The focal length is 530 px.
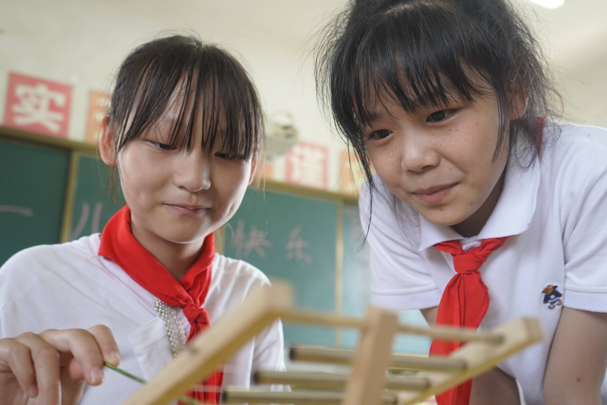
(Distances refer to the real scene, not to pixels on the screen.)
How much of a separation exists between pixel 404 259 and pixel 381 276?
7cm

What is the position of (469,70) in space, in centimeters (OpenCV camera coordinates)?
(27, -22, 88)

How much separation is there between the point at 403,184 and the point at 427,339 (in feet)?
10.9

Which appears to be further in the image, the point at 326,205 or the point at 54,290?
the point at 326,205

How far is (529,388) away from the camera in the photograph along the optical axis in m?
1.03

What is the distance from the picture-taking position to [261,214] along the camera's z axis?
3499 mm

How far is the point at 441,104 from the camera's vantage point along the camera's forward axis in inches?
33.5

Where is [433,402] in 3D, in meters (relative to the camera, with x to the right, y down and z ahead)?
(0.72, 1.11, 2.92)

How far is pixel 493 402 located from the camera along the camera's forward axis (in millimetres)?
1115

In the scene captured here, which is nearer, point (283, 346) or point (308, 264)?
point (283, 346)

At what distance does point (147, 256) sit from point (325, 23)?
2.13 feet

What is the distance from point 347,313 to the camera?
3.99 meters

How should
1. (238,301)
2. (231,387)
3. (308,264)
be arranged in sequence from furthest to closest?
(308,264) > (238,301) > (231,387)

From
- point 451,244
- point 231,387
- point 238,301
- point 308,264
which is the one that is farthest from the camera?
point 308,264

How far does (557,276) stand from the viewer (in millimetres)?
974

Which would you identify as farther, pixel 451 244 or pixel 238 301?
pixel 238 301

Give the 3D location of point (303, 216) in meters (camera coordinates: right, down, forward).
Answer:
(0.00, 0.10, 3.71)

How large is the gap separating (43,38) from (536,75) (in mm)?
3093

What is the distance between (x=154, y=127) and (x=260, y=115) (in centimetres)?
27

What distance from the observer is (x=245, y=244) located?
345 centimetres

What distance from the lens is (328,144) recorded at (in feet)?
14.1

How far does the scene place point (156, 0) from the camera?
376 centimetres

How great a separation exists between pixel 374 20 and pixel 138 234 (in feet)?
2.17
